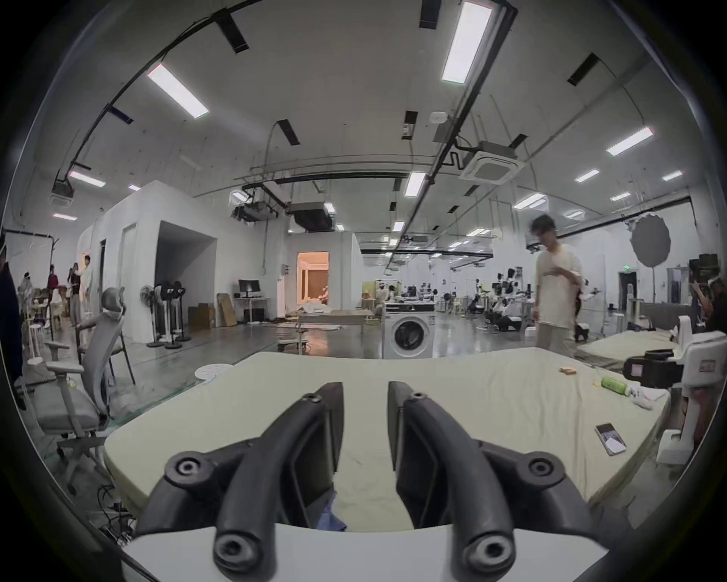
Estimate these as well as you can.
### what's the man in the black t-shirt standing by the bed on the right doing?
the man standing there is actually in a light-colored t-shirt, and he's looking down toward his hands.

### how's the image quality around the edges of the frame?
dark and curved, like a fisheye lens

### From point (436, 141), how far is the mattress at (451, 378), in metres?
About 6.56 m

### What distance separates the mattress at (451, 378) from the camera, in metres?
About 0.93 m

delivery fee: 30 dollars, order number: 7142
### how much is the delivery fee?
30 dollars

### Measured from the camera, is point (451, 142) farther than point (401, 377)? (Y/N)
Y

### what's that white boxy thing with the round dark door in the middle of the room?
it looks like a front-loading washing machine.

